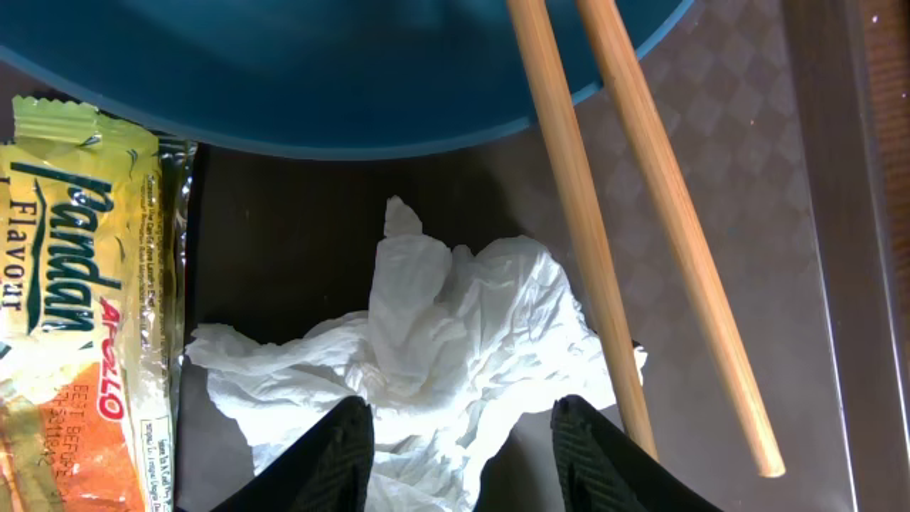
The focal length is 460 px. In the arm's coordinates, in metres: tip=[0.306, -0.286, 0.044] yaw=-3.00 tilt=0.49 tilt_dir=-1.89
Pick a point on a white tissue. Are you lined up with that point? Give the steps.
White tissue: pixel (469, 349)
Spot straight below the gripper: (438, 394)
Offset right in the picture ~ 0.009 m
Offset up in the picture ~ 0.011 m
Picture right, in the arm's axes = (cos(yaw), sin(yaw)) = (cos(-3.00), sin(-3.00)) = (-0.990, -0.141)
Picture up, in the arm's axes = (-sin(yaw), cos(yaw)) = (0.141, -0.990)
Move = offset right * picture right + offset up * picture up = 0.009 * (-0.990, -0.141) + 0.011 * (0.141, -0.990) = (-0.007, -0.012) m
Goal = tip + move = (0.306, -0.286) + (-0.007, -0.012) = (0.299, -0.298) m
Distance to move = sqrt((-0.007)**2 + (-0.012)**2) = 0.014 m
Lined up (within 0.02 m)? 0.014 < 0.02, so yes
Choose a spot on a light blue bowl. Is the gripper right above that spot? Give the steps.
Light blue bowl: pixel (299, 78)
Spot straight below the gripper: (438, 394)
Offset right in the picture ~ -0.035 m
Offset up in the picture ~ 0.082 m
Picture right, in the arm's axes = (cos(yaw), sin(yaw)) = (cos(-3.00), sin(-3.00)) = (-0.990, -0.141)
Picture up, in the arm's axes = (-sin(yaw), cos(yaw)) = (0.141, -0.990)
Move = offset right * picture right + offset up * picture up = -0.035 * (-0.990, -0.141) + 0.082 * (0.141, -0.990) = (0.046, -0.076) m
Goal = tip + move = (0.306, -0.286) + (0.046, -0.076) = (0.352, -0.362) m
Distance to move = sqrt(0.046**2 + (-0.076)**2) = 0.089 m
Lined up (within 0.02 m)? 0.089 >= 0.02, so no
